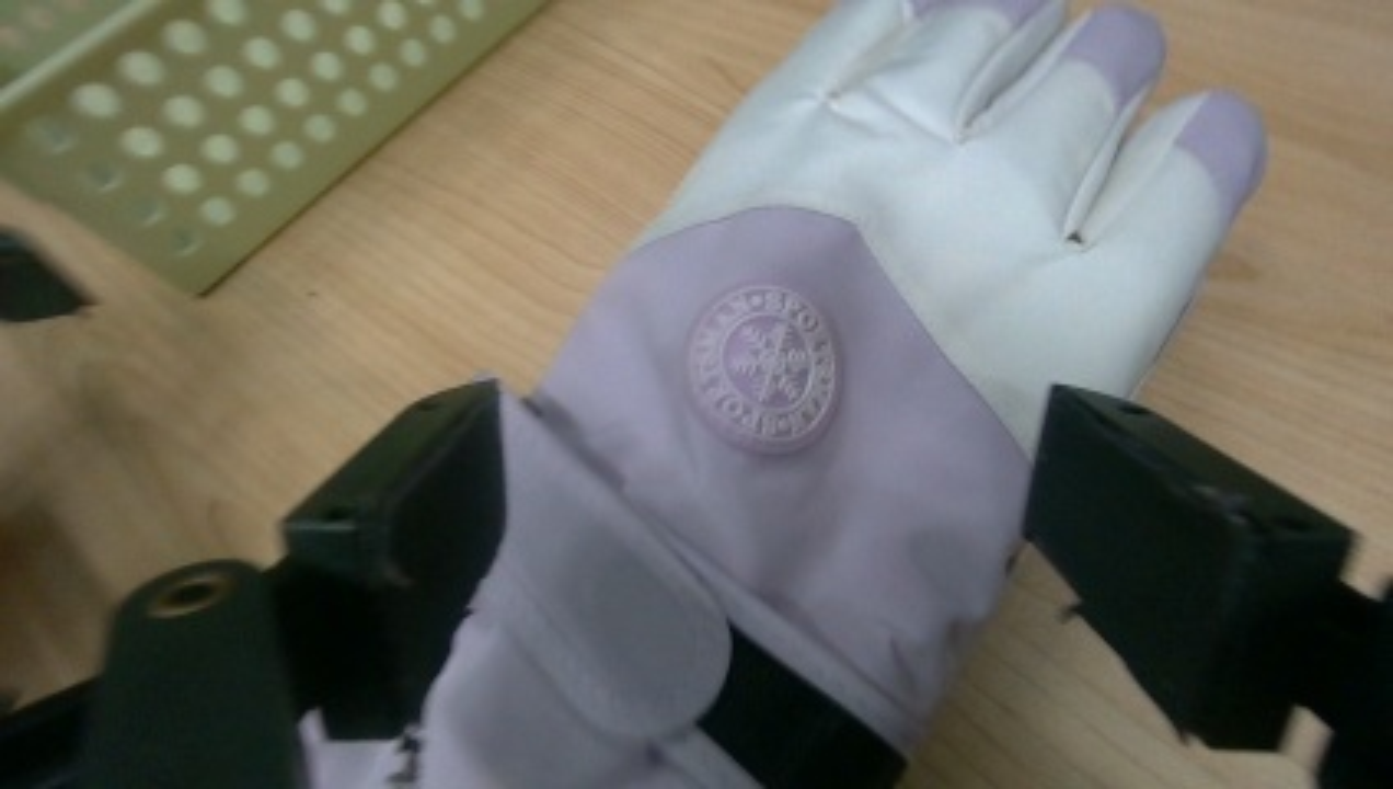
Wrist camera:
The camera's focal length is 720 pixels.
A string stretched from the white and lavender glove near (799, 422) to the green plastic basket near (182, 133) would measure 22.0 centimeters.
